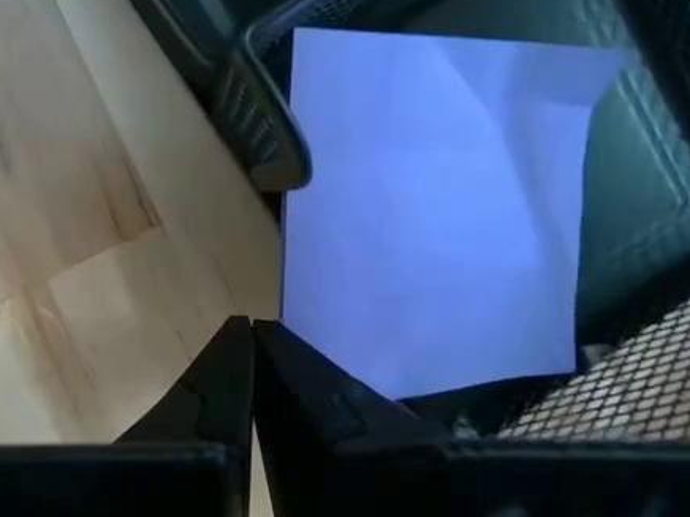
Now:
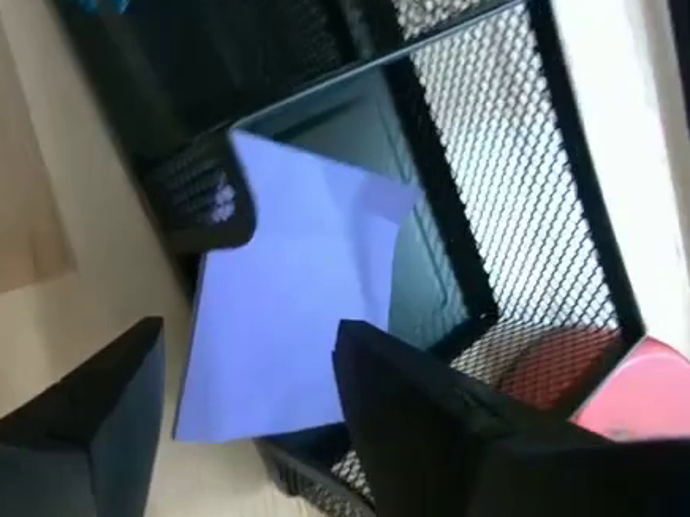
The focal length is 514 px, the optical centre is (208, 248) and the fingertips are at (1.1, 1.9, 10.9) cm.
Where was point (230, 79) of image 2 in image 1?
out of view
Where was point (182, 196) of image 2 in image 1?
[241, 130]
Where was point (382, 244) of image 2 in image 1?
[562, 141]
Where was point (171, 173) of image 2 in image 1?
[224, 103]
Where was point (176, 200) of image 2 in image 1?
[239, 133]
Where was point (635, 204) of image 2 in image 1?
out of view
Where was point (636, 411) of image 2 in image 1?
out of view
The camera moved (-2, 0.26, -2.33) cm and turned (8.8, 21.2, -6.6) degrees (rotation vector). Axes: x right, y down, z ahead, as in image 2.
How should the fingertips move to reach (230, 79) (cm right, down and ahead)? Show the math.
Same point in image 1: out of view, so can't triangulate
Depth ≈ 14.7 cm
Right of the camera = (x − centre x) × depth ÷ focal length = (230 − 208) × 14.7 ÷ 514 = 0.6 cm
Down from the camera = (y − centre y) × depth ÷ focal length = (79 − 248) × 14.7 ÷ 514 = -4.8 cm
Offset = (right, down, depth) − fingertips = (0.6, -4.8, 14.7) − (1.1, 1.9, 10.9) = (-0.5, -6.7, 3.8) cm
Would closing now pinch that exact spot? no
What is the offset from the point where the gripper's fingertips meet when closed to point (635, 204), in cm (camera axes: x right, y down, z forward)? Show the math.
Same point in image 1: out of view, so can't triangulate
Depth ≈ 24.4 cm
Right of the camera ≈ 20.5 cm
Down from the camera ≈ -2.1 cm
Offset = (right, down, depth) − fingertips = (20.5, -2.1, 24.4) − (1.1, 1.9, 10.9) = (19.4, -4.0, 13.5) cm
Would closing now pinch that exact spot? no
